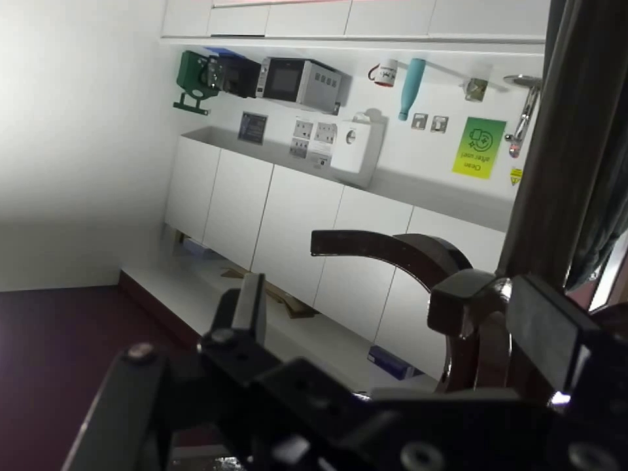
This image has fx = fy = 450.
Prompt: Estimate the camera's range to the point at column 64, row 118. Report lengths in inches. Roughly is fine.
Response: 117

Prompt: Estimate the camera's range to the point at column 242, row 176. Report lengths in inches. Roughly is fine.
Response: 119

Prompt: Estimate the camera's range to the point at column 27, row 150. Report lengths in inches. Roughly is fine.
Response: 113

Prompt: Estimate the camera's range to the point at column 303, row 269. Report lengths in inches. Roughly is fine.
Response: 104

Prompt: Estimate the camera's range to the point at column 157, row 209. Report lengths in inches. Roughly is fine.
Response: 142

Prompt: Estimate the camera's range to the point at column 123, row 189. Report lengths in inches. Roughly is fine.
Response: 133

